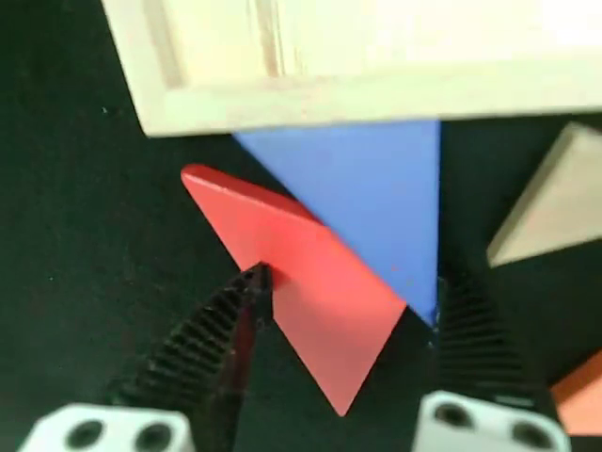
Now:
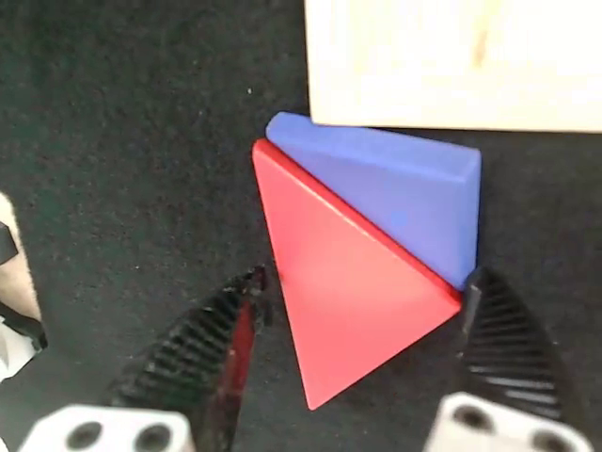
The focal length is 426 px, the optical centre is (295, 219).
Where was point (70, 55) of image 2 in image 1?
out of view
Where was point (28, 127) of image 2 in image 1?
out of view
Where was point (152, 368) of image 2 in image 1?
on the gripper
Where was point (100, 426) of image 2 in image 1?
on the gripper
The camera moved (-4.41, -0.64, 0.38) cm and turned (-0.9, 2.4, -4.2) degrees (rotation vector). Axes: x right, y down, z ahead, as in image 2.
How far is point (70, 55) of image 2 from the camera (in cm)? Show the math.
In image 1: out of view, so can't triangulate
Depth ≈ 11.1 cm
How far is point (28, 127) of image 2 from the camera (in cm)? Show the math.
In image 1: out of view, so can't triangulate
Depth ≈ 12.7 cm
